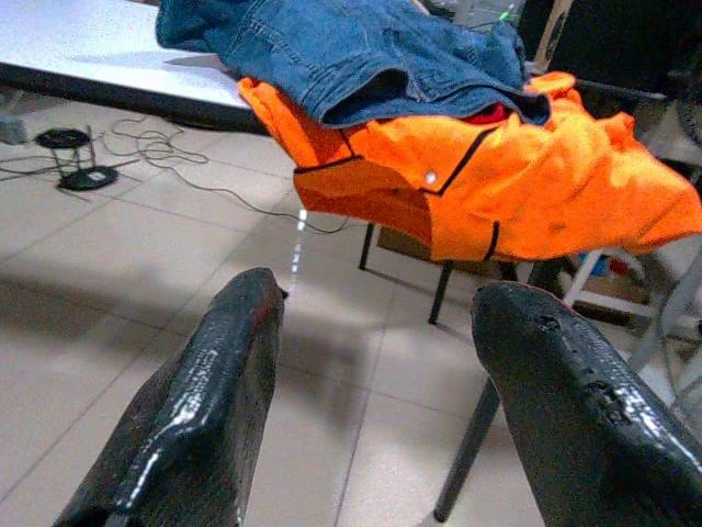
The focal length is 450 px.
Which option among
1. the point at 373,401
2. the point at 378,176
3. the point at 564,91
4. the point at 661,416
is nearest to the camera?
the point at 661,416

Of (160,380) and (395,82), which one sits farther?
(395,82)

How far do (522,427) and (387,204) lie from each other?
0.396 meters

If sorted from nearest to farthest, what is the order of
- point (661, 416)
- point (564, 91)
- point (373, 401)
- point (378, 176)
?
point (661, 416)
point (378, 176)
point (564, 91)
point (373, 401)

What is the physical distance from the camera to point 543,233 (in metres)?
0.448

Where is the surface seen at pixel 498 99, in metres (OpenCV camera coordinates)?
(0.163, -0.177, 0.492)

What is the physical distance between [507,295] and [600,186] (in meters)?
0.416

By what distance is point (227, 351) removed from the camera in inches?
2.65

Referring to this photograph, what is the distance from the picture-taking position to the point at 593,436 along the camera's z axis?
0.061 metres

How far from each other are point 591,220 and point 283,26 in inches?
15.72

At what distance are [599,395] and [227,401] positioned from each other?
5.3cm

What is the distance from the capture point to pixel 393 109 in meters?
0.449

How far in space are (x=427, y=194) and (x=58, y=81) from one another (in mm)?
412

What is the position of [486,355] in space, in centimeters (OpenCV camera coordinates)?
(2.9, 2.1, 9.6)

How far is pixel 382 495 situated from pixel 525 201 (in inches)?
28.96

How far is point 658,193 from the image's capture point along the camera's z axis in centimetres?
43.5

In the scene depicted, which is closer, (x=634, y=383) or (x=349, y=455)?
(x=634, y=383)

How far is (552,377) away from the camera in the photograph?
7.1cm

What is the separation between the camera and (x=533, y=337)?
3.03 inches

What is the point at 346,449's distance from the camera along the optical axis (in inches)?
39.28

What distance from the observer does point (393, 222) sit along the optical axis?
0.491 meters

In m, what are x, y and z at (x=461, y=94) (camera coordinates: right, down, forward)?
(0.123, -0.184, 0.499)

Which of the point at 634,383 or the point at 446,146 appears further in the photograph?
the point at 446,146
